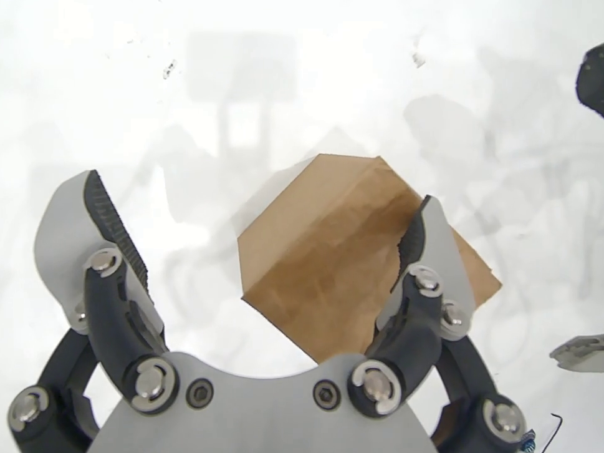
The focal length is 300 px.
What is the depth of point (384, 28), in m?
0.188
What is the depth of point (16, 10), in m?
0.167
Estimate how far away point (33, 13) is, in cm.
16.8
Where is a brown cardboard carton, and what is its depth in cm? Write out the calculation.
Location: (318, 257)
Edges: (274, 325), (400, 178)
Size in the image = sqrt((400 - 274)^2 + (325 - 178)^2) = 194 px
Actual size ≈ 7.6 cm
Distance from the camera = focal length * actual size / size in the image = 300 * 7.6 / 194 = 11.8 cm
